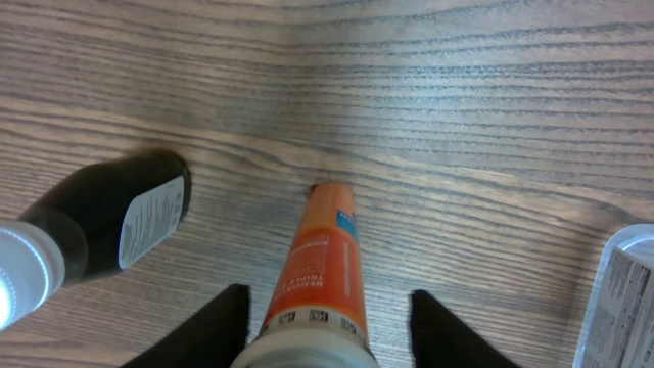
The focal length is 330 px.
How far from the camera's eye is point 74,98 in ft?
0.619

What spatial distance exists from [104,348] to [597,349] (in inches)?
12.28

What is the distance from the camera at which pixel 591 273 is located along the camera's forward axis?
198 mm

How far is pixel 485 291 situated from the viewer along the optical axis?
20.5cm

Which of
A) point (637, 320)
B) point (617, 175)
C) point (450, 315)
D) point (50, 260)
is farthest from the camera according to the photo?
point (617, 175)

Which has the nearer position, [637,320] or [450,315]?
[450,315]

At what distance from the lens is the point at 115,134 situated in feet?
0.631

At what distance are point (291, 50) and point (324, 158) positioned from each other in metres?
0.061

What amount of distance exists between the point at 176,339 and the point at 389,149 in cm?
14.8

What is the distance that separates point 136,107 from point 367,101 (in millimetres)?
131

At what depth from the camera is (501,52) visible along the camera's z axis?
17.2cm

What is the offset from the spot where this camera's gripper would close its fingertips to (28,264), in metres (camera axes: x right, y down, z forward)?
(-0.090, -0.010, 0.004)

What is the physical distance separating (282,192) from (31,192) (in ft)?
0.518

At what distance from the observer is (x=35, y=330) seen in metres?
0.228

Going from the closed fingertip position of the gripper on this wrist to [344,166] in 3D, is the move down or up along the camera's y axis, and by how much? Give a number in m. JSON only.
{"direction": "up", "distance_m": 0.045}

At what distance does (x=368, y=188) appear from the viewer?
0.193 metres

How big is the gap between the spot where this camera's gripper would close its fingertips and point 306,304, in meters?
0.018

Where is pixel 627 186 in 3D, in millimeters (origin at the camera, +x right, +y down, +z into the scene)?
(169, 1, 185)

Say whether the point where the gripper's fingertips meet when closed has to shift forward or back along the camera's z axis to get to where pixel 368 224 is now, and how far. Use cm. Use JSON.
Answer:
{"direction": "forward", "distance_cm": 10.3}

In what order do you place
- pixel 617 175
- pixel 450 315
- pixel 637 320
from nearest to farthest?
pixel 450 315 < pixel 637 320 < pixel 617 175

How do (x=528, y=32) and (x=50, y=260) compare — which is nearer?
(x=50, y=260)

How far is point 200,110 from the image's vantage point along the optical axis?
187 mm

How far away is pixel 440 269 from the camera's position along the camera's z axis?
7.99 inches

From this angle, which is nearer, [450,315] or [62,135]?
[450,315]

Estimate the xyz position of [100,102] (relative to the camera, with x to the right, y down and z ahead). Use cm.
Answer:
(-13.1, -4.7, 18.8)

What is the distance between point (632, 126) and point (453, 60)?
104 millimetres

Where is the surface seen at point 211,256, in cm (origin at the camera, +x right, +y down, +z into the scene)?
(-7.4, 4.5, 20.8)
